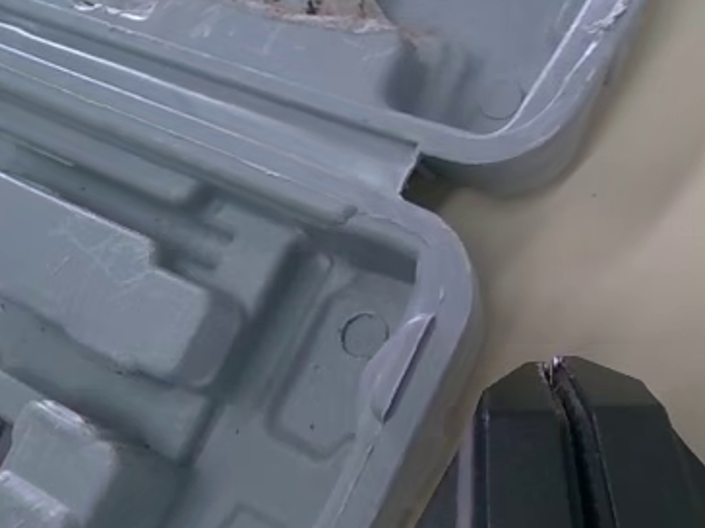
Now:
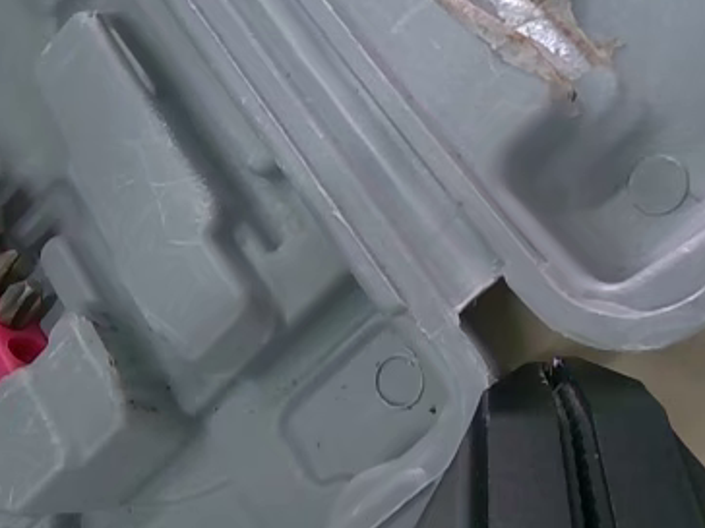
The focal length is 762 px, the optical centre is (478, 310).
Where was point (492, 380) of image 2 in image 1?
moved
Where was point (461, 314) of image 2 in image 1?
moved
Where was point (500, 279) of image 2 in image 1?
moved
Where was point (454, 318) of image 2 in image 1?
moved
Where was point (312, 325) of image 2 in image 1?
moved
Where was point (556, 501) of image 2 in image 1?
on the gripper
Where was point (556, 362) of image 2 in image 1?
on the gripper
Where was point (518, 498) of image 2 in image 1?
on the gripper
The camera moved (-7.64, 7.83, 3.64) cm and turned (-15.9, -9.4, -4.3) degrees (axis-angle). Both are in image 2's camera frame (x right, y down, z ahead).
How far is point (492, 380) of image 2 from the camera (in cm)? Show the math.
Same point in image 1: it moved, so can't triangulate
Estimated depth ≈ 9.4 cm
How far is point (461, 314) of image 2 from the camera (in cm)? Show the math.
Same point in image 1: it moved, so can't triangulate
Estimated depth ≈ 9.6 cm
